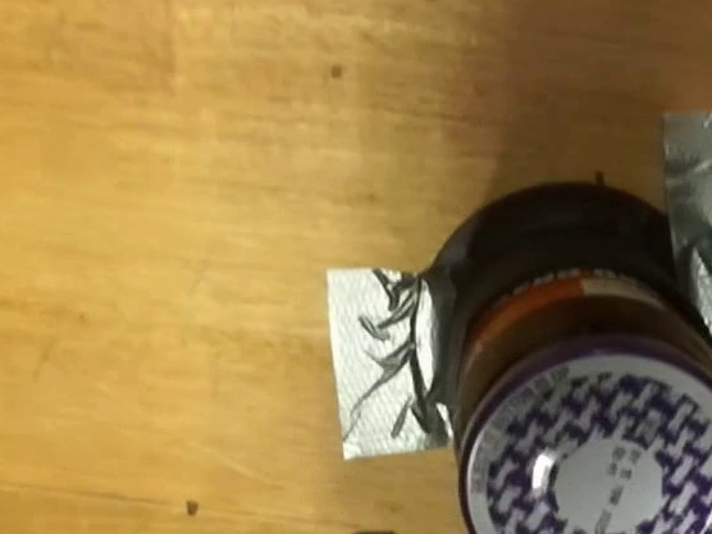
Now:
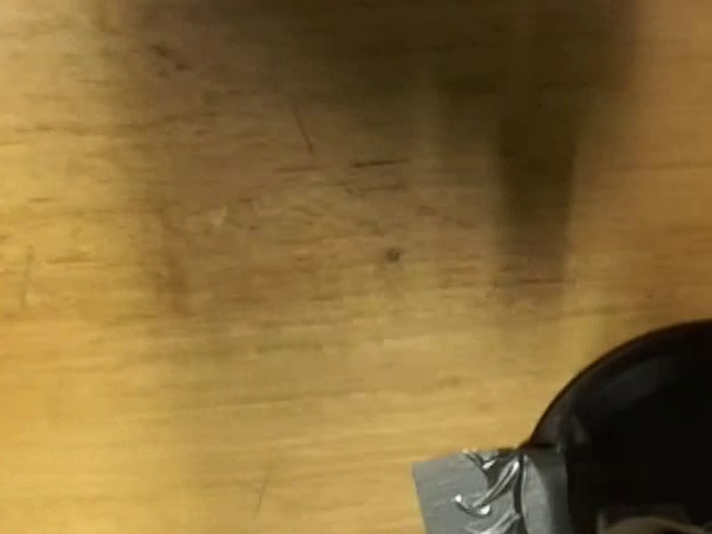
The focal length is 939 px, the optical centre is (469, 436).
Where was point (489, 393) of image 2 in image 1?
[399, 216]
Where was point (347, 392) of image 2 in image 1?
[284, 190]
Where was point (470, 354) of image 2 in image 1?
[388, 174]
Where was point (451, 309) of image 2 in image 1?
[377, 128]
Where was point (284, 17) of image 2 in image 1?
out of view
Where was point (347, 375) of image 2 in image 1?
[286, 174]
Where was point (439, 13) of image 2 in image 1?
out of view
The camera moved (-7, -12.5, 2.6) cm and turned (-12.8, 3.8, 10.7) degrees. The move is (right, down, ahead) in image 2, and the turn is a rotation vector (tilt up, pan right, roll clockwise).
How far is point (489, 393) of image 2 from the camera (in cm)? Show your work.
Match in image 1: (399, 216)
Lens distortion: small
Without the rotation = (399, 216) rotated by (12.8, -3.8, -10.7) degrees = (264, 2)
Disparity in y = 2 - 393 = -391 px
Pixels from centre = 2 - 436 = -434 px
Depth = (focal length * move down - pixels from centre * move ahead) / disparity = (939 * (-12.5) - (-434) * 2.6) / (-391) = (-11737.5 - (-1128.4)) / (-391) = -10609.1 / (-391) = 27.1 cm
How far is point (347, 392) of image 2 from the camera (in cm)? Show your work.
Match in image 1: (284, 190)
Lens distortion: small
Without the rotation = (284, 190) rotated by (12.8, -3.8, -10.7) degrees = (131, -7)
Disparity in y = -7 - 392 = -399 px
Pixels from centre = -7 - 436 = -443 px
Depth = (focal length * move down - pixels from centre * move ahead) / disparity = (939 * (-12.5) - (-443) * 2.6) / (-399) = (-11737.5 - (-1151.8)) / (-399) = -10585.7 / (-399) = 26.5 cm
